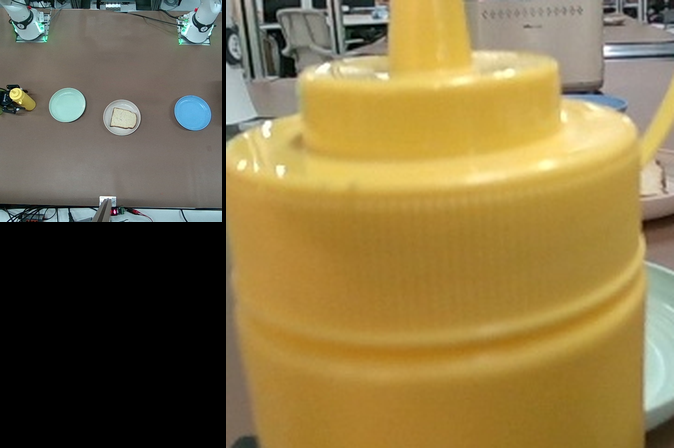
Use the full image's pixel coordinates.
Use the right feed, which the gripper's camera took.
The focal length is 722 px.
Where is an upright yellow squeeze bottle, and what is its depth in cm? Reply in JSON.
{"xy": [438, 359], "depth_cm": 8.3}
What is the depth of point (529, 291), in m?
0.08
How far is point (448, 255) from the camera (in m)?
0.08
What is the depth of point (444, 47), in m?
0.09
